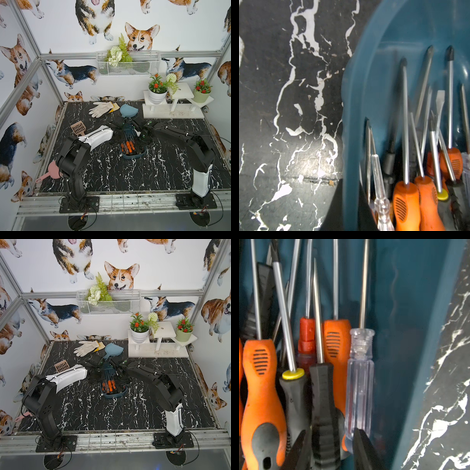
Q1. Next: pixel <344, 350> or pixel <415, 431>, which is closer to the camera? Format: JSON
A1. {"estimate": "pixel <344, 350>"}

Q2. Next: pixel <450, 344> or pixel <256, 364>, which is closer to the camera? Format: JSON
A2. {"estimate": "pixel <256, 364>"}

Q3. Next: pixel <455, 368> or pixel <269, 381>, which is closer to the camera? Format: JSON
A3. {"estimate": "pixel <269, 381>"}

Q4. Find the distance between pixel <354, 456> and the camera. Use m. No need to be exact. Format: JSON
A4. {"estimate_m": 0.08}

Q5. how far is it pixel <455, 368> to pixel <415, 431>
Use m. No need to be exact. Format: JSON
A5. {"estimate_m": 0.06}

